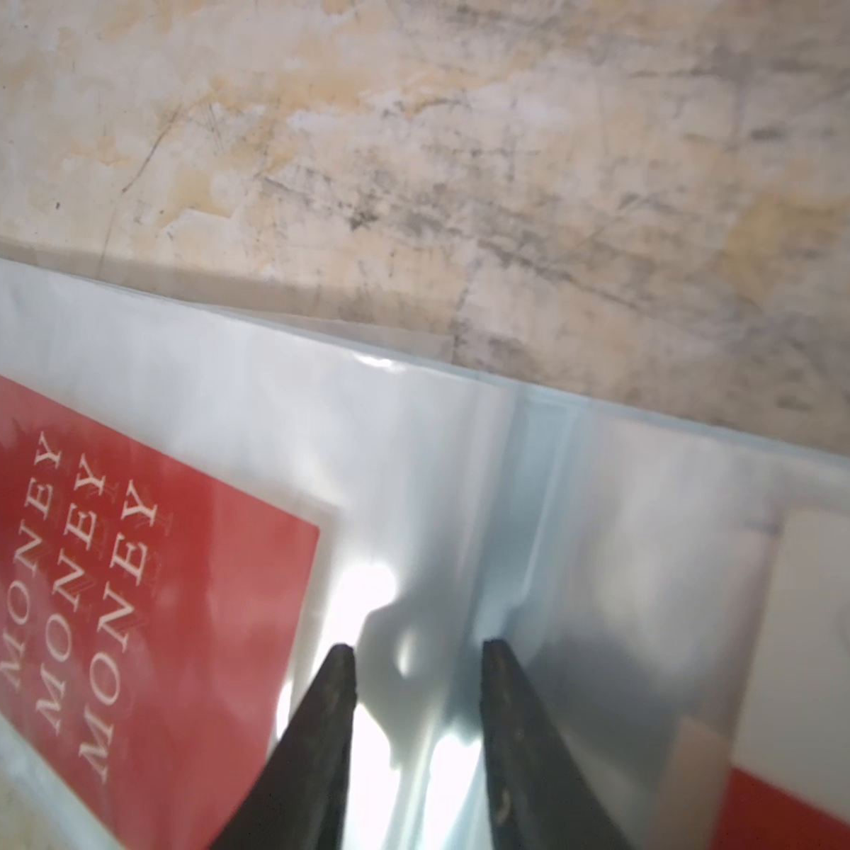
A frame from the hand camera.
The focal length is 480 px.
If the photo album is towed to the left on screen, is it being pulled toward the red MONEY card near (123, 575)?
Yes.
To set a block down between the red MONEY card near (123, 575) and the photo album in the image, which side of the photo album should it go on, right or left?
Left.
